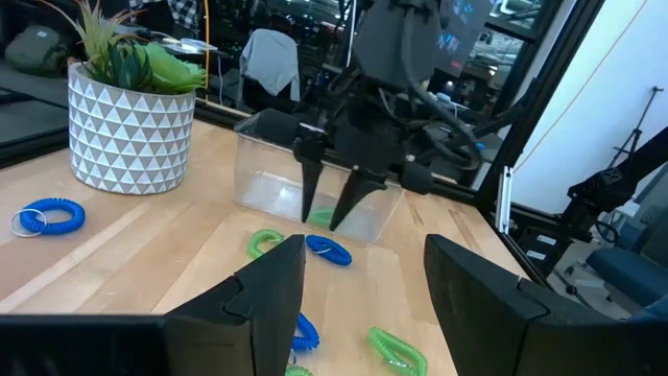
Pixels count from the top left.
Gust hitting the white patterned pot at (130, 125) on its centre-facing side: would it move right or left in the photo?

left

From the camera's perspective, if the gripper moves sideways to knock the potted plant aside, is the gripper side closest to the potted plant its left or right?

left

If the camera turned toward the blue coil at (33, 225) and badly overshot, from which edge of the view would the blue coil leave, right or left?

right

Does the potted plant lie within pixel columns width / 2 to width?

no

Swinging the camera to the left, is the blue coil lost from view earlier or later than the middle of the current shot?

later

